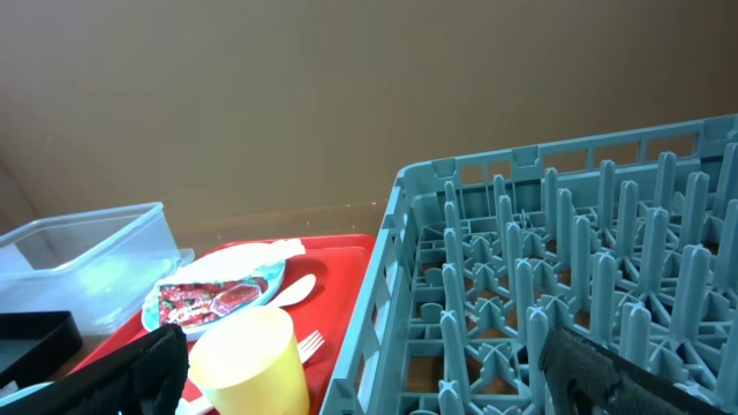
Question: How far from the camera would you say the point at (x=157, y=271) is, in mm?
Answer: 566 mm.

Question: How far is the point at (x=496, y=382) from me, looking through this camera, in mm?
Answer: 277 mm.

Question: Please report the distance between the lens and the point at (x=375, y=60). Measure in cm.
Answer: 55.2 cm.

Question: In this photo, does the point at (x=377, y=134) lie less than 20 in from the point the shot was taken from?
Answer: Nope.

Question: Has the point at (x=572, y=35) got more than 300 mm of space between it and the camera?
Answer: Yep.

